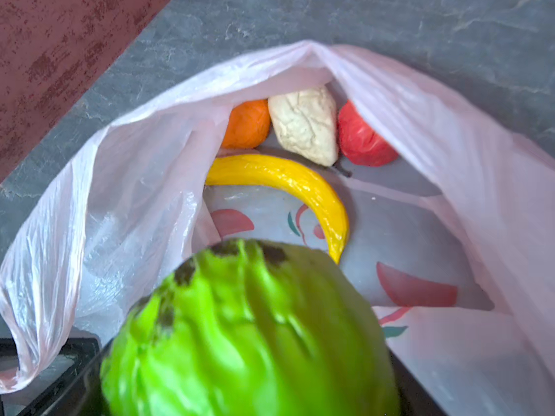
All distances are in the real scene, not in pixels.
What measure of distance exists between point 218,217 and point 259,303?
283 millimetres

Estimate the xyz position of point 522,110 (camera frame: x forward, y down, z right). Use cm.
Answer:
(33.5, -8.8, 22.7)

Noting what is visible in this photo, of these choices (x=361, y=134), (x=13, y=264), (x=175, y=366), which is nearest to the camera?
(x=175, y=366)

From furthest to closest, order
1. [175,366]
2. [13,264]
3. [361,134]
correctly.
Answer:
[361,134] > [13,264] > [175,366]

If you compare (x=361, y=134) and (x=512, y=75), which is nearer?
(x=361, y=134)

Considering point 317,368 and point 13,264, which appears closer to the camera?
point 317,368

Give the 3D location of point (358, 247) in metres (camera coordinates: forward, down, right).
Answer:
(0.318, 0.031, 0.071)

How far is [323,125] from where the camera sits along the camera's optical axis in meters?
0.31

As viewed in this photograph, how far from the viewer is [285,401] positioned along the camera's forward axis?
0.07m

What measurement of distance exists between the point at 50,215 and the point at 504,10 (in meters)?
0.47

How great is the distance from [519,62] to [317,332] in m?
0.40

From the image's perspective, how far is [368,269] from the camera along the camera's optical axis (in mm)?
310

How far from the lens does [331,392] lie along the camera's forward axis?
0.07 metres

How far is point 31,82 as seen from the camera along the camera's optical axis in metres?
0.42

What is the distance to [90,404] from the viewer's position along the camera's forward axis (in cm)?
8.2

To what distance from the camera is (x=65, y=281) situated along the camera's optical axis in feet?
0.52

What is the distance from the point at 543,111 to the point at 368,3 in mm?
214

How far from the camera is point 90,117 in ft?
1.39

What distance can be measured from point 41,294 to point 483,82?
15.94 inches

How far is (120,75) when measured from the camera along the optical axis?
439 mm

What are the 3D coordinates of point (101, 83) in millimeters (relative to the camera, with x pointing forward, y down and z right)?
(440, -170, -256)
